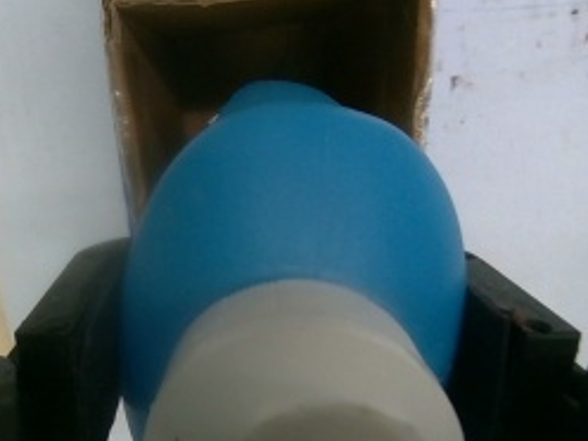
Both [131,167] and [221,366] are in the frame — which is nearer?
[221,366]

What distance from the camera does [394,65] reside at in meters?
0.194

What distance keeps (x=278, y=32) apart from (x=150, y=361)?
0.268m

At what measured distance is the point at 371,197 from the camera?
8.0 centimetres

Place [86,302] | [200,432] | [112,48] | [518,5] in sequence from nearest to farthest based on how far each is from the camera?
[200,432] < [86,302] < [112,48] < [518,5]

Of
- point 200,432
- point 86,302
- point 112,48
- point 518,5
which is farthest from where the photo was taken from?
point 518,5

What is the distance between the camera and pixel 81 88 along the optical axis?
0.325 m

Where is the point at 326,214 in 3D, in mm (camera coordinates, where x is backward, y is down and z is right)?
(-76, -1, 4)

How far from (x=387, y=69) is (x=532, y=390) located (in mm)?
150

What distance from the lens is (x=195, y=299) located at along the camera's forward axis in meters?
0.073

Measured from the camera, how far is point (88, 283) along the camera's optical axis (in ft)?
0.269

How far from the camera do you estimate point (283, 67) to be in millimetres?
319

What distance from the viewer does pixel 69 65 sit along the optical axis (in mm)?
320

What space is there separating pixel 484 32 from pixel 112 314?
1.028 ft

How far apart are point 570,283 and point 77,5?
1.240ft

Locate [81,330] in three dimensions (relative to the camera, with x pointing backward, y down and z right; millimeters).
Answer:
(-71, 16, -31)

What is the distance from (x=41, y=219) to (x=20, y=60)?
0.357ft

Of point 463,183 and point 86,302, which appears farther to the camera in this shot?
point 463,183

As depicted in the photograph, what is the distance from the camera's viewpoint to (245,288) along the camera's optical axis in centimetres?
7.0

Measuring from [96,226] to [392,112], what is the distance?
0.238 meters

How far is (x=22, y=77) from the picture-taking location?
32.0cm

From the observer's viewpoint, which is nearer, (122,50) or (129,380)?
(129,380)

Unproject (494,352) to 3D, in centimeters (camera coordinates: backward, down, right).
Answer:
(-8.2, 2.0, 3.0)
